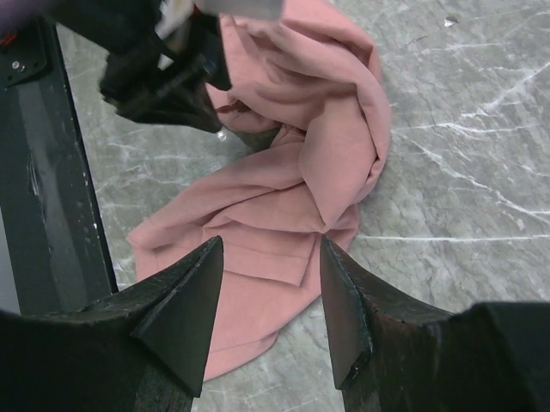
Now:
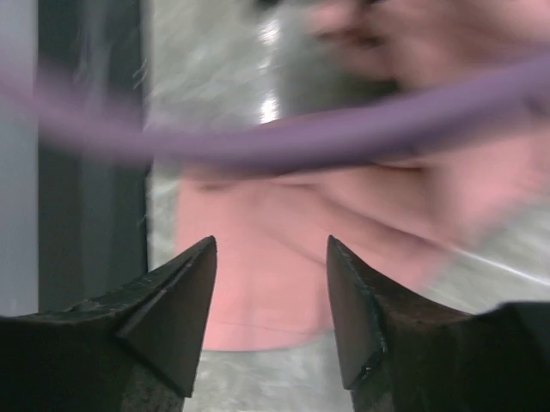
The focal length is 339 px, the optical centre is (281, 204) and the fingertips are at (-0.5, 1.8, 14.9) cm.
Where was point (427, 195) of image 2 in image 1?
[312, 198]
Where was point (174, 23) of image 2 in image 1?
[99, 135]
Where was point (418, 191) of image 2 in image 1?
[305, 199]
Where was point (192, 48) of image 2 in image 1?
[117, 152]
